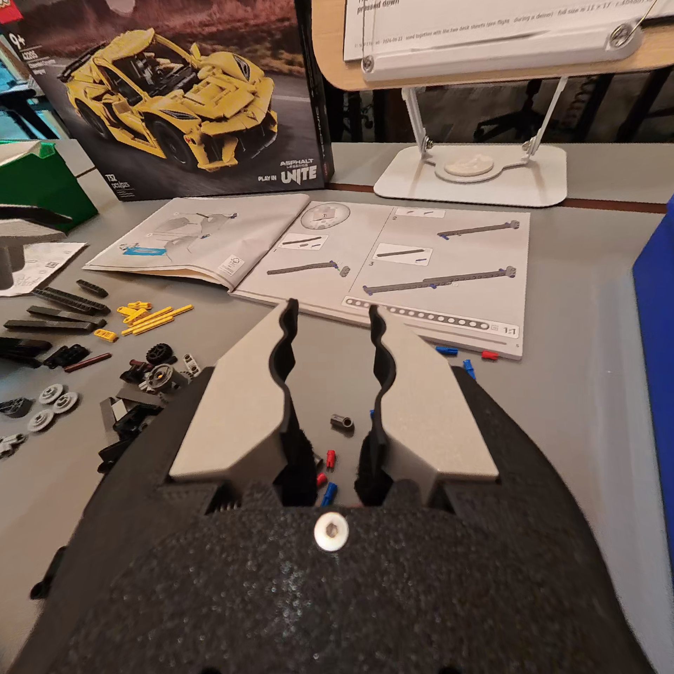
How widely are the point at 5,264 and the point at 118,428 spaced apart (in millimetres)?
173

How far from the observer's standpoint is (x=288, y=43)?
30.7cm

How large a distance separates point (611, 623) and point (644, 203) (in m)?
0.414

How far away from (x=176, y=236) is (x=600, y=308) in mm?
477

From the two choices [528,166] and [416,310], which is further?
[528,166]

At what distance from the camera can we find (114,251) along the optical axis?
0.395 m

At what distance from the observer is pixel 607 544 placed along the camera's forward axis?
0.137m

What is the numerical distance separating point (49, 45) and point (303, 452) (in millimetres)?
573

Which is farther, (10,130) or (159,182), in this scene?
(10,130)

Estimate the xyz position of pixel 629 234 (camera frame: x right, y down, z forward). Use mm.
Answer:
(277, -97, 268)

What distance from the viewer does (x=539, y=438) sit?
17.1cm

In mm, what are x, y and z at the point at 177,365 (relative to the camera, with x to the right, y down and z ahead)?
(-140, 26, 250)

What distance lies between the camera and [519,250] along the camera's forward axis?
27.0cm

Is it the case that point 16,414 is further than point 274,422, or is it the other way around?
point 16,414

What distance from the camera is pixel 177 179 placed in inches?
17.75

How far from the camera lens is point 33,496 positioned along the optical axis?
195mm

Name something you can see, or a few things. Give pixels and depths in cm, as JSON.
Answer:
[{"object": "instruction booklet", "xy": [401, 262], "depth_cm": 28.6}, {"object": "small grey connector", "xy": [342, 422], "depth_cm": 18.8}, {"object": "grey table", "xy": [569, 419], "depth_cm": 17.5}]

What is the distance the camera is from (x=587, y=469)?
15.7 centimetres
